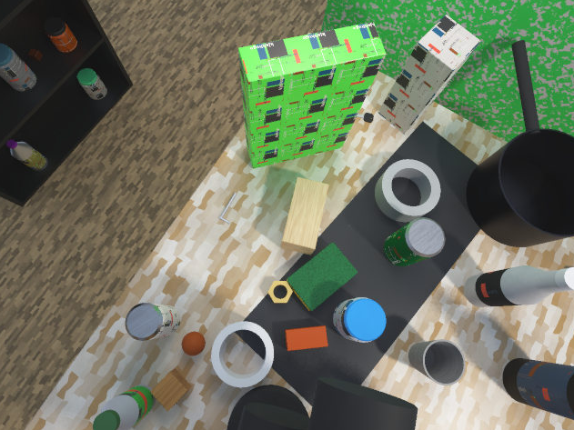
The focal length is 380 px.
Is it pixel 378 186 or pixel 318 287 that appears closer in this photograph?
pixel 318 287

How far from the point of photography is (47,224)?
152.4 cm

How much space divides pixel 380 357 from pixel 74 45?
1.429 m

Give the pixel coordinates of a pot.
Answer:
[527, 178]

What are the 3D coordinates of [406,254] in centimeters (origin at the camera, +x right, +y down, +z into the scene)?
(19.9, 6.5, 64.4)

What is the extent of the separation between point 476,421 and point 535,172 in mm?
500

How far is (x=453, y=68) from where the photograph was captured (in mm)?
596

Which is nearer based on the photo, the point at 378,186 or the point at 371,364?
the point at 371,364

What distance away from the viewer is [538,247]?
0.757 meters

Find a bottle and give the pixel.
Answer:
[124,411]

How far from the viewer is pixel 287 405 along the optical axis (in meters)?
0.622

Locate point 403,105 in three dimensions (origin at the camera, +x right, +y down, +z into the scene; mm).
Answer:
(223, -210, 736)

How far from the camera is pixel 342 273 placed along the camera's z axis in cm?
68.8

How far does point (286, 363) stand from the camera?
0.672 metres

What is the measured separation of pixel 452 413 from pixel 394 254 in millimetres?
292

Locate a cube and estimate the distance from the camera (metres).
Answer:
(170,389), 0.611 metres

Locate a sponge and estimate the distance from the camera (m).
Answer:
(321,276), 0.684 m

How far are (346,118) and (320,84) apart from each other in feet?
0.458

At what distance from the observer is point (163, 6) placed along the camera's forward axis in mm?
1822

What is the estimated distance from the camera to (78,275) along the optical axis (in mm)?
1480

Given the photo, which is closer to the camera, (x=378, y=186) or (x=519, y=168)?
(x=378, y=186)
